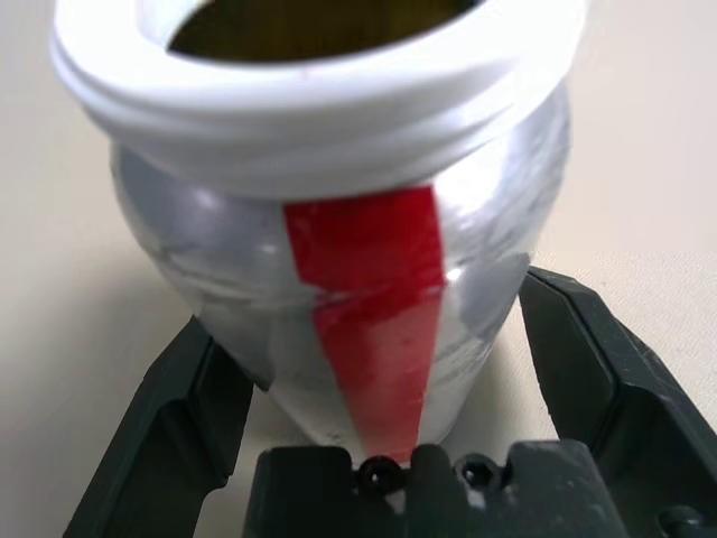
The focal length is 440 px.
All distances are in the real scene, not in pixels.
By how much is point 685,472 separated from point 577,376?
2.5 centimetres

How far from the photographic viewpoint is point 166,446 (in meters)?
0.074

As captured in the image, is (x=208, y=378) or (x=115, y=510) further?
(x=208, y=378)

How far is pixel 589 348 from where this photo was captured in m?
0.081

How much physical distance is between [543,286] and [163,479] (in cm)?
8.6

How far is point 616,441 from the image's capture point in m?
0.075

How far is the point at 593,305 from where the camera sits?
0.299 ft

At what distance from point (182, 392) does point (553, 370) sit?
75 mm

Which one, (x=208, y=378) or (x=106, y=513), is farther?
(x=208, y=378)

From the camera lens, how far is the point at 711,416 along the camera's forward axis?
120 millimetres

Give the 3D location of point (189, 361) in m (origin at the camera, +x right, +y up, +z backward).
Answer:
(-0.032, -0.017, -0.084)

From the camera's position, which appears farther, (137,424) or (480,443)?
(480,443)

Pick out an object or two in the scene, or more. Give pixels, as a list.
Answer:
- silver bottle (359, 281)

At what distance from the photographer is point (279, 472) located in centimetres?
6.2

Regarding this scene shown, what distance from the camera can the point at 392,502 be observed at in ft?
0.186

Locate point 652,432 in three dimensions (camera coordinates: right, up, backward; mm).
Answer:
(46, -25, -69)

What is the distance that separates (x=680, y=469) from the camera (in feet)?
0.207

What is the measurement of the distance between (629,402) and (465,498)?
3.5cm
